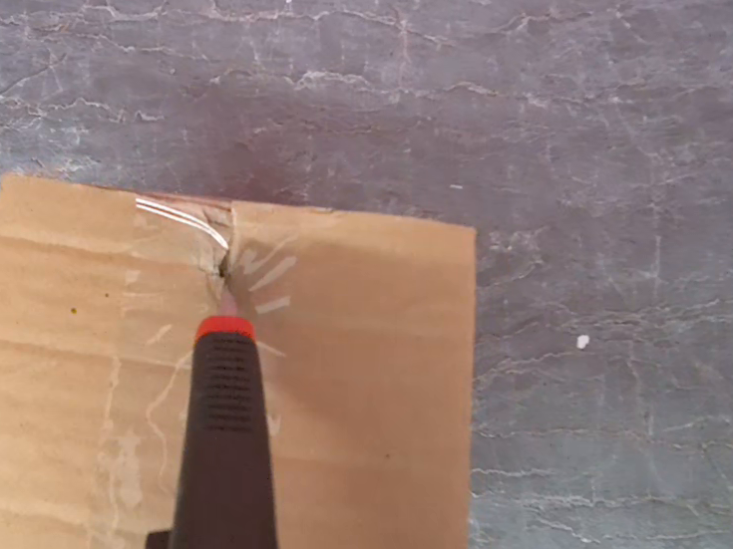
The surface at column 446, row 279 further away than the surface at column 420, row 190?
=> No
Order the surface at column 502, row 122 and the surface at column 578, row 463 by distance to the camera: which is closest?
=> The surface at column 578, row 463
How far off is the surface at column 651, row 281 from whoever took this picture? Write numbers in words.
=> Thirty-nine centimetres
Depth to the surface at column 716, row 461, please. Write numbers in words.
=> Thirty-seven centimetres
How far back from the lens is the surface at column 713, row 223? Write numbers in words.
=> Forty-one centimetres
